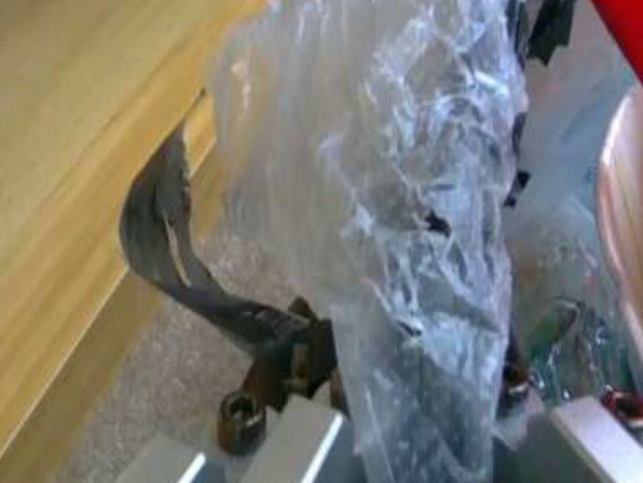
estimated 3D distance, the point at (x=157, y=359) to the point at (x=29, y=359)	4.2 inches.
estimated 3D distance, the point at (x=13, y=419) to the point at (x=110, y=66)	7.4 inches.
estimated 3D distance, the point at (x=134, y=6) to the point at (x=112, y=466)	9.7 inches.
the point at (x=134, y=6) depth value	16.3 inches.
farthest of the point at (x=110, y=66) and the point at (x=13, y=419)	The point at (x=110, y=66).
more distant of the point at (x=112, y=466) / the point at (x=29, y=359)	The point at (x=112, y=466).
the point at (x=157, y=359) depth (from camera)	15.8 inches.
